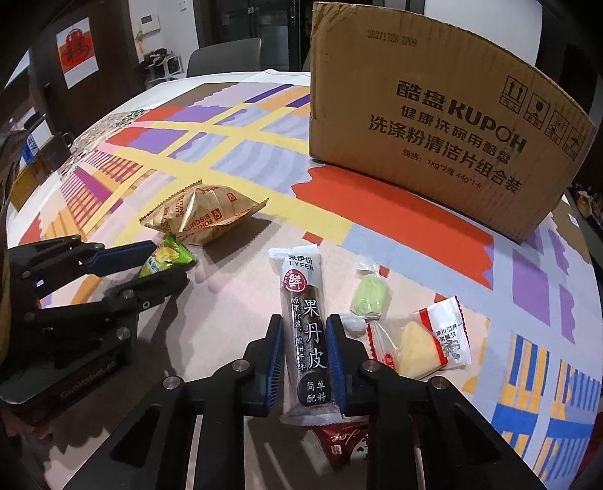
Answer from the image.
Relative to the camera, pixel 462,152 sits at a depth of 13.2 cm.
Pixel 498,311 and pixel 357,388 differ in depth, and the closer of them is pixel 357,388.
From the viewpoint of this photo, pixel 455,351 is 10.7 cm away.
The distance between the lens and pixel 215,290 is 14.1 cm.
